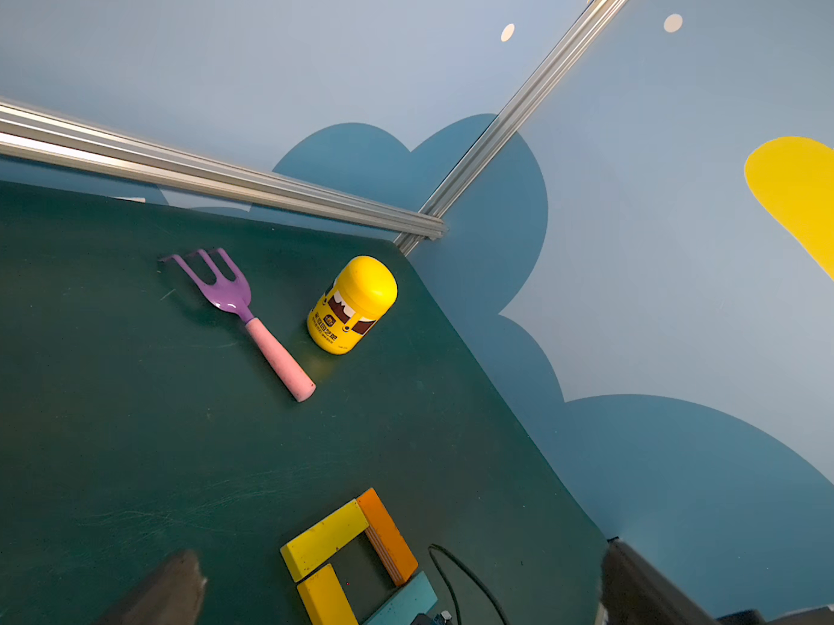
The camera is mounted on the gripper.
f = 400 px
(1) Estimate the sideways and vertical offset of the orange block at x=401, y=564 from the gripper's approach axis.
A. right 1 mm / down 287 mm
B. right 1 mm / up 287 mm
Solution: A
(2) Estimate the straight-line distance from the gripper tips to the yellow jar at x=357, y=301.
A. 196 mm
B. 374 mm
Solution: B
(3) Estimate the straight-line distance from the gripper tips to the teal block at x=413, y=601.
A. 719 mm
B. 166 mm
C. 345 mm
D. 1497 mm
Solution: C
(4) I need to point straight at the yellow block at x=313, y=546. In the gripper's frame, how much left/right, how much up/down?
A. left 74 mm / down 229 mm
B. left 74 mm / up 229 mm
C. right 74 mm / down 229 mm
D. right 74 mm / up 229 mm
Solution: A
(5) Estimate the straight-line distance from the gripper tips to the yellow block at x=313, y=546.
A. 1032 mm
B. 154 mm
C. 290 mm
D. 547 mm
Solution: C
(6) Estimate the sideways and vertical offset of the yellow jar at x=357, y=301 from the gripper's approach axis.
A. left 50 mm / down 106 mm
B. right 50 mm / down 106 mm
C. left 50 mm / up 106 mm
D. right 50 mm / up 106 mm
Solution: A
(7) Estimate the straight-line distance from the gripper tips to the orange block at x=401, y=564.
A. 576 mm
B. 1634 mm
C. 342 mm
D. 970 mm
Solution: C
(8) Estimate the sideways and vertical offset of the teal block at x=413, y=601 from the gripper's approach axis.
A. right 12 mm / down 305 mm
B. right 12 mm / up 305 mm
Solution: A
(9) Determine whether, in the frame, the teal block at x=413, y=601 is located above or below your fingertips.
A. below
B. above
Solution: A
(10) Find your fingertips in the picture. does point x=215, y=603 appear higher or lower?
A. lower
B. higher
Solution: A
